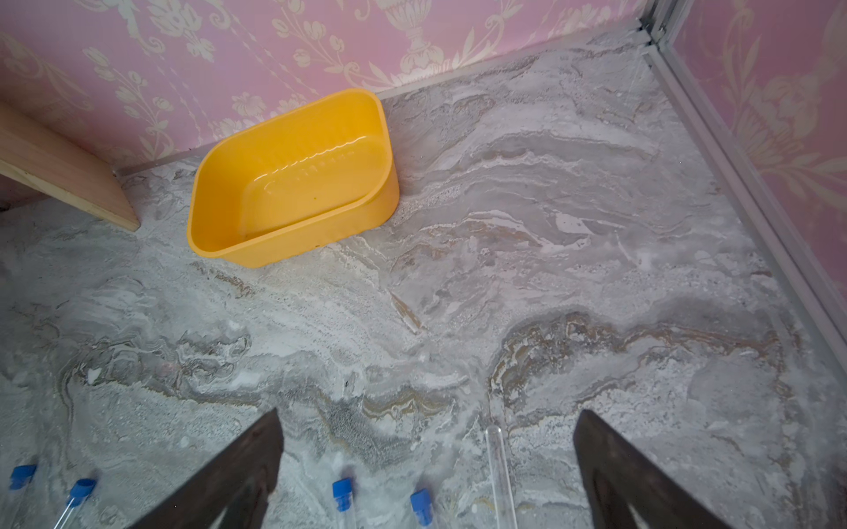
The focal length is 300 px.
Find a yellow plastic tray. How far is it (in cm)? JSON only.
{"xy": [295, 184], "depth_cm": 40.7}
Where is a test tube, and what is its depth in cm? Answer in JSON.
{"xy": [80, 491], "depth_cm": 30.2}
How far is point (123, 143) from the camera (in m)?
0.503
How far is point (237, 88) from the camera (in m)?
0.441
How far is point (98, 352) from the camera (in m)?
0.379
